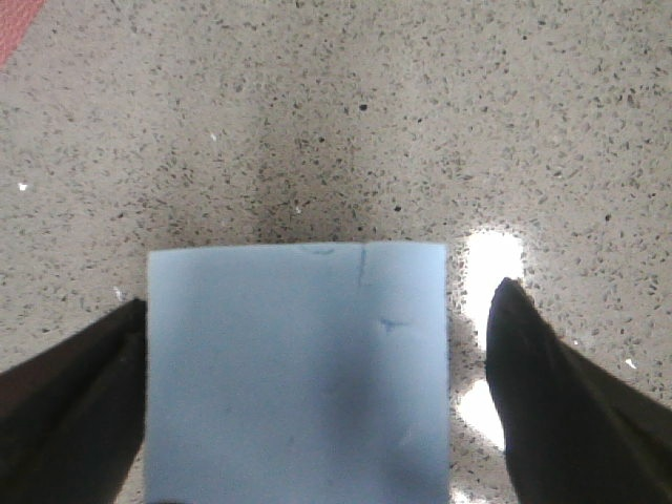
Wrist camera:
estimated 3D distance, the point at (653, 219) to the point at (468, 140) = 7.9 centimetres
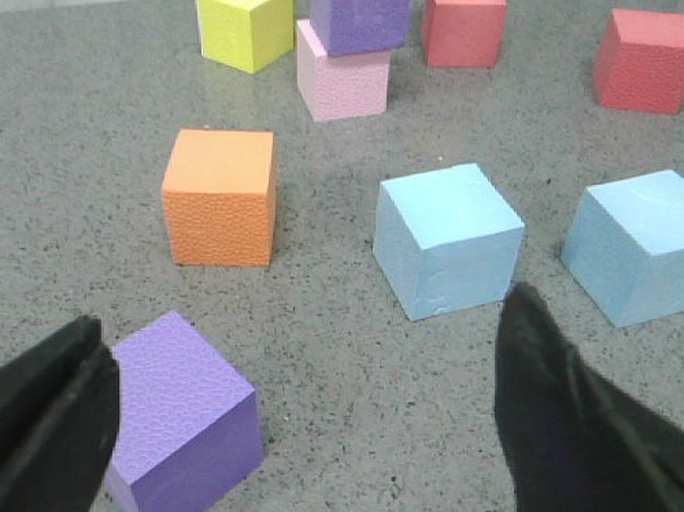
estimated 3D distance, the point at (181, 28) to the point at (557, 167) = 38.0 centimetres
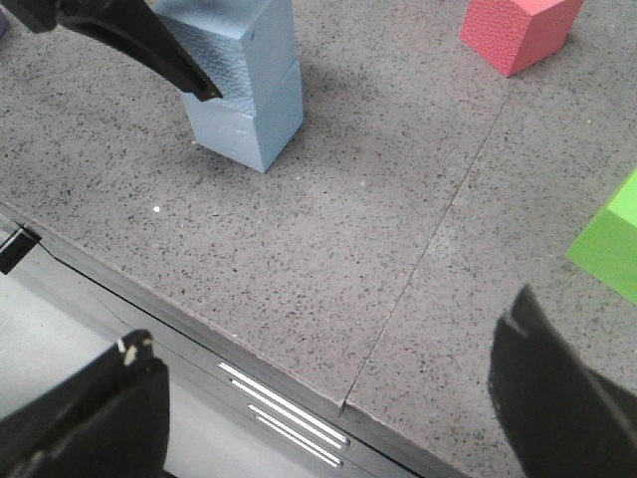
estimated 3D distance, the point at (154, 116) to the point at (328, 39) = 16.5 centimetres
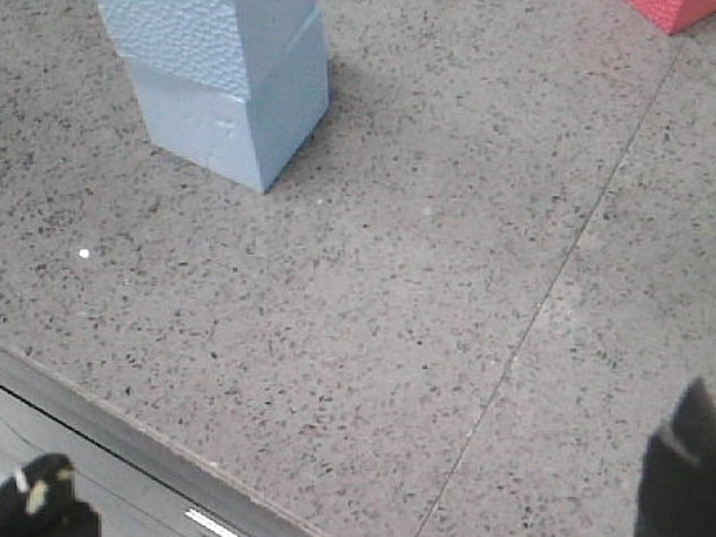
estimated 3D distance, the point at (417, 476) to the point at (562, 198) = 14.1 centimetres
